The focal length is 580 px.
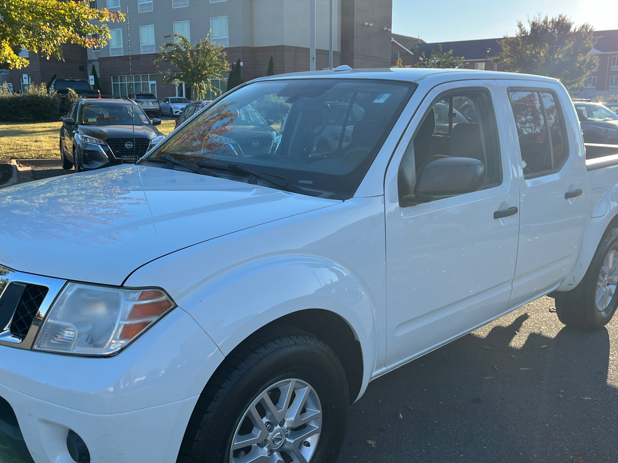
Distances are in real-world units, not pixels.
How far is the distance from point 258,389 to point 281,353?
0.16m

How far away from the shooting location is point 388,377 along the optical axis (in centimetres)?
405

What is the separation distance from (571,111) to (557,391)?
78.7 inches

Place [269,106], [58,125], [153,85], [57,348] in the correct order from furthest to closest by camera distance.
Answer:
[153,85] > [58,125] > [269,106] > [57,348]

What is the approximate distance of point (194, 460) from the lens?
6.71 feet

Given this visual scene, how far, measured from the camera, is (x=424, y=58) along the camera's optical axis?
62.8m

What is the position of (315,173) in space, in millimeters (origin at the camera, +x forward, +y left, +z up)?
(2890, -31, 284)

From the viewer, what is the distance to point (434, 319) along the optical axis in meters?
3.11

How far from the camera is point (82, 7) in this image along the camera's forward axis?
1279cm

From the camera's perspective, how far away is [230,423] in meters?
2.11

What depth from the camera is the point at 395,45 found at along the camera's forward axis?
245 ft

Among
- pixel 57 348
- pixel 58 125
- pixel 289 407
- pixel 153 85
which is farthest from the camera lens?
pixel 153 85

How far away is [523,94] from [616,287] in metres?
2.18

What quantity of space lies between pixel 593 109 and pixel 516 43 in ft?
83.6

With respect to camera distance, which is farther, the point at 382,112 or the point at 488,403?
the point at 488,403

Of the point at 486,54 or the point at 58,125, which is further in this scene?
the point at 486,54

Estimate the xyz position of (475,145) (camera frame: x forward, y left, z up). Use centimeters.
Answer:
(352, -99, 51)

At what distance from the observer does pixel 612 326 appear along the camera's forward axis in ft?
16.8

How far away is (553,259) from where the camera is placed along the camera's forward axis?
4.01 metres

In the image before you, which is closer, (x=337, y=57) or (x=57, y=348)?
(x=57, y=348)

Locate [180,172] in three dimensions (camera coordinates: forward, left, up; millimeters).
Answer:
(3221, 714, 324)

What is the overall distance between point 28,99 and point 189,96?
71.0ft

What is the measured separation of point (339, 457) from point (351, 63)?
49893mm
